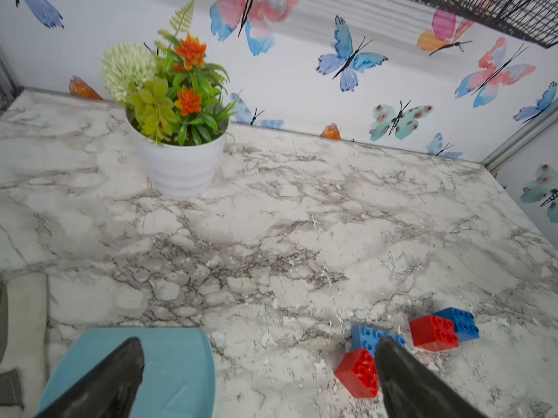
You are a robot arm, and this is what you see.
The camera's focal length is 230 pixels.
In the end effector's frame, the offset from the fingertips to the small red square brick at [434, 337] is 9.1 inches to the right, 7.1 inches down and 5.4 inches forward.
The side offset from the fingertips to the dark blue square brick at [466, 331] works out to 11.3 inches to the right.
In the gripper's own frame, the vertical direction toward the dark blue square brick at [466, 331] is down.
